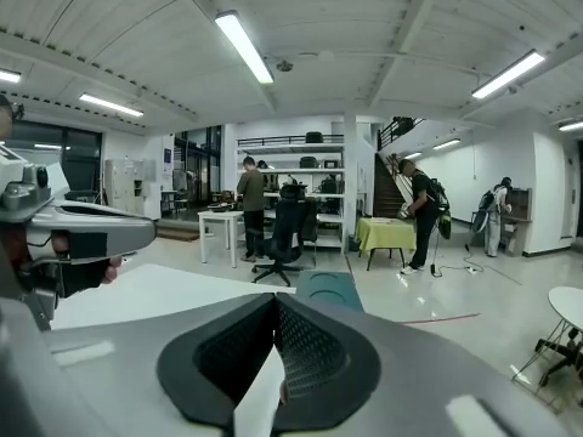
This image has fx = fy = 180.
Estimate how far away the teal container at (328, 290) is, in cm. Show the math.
Actual size ~ 15.6 cm
Edges: (296, 283), (358, 292)
Size in pixels = sqrt((358 - 296)**2 + (292 - 283)**2) = 63 px
Distance = focal length * actual size / size in pixels = 180 * 15.6 / 63 = 44.6 cm
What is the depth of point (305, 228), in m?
2.387
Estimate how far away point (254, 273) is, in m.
2.328
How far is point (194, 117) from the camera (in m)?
3.876
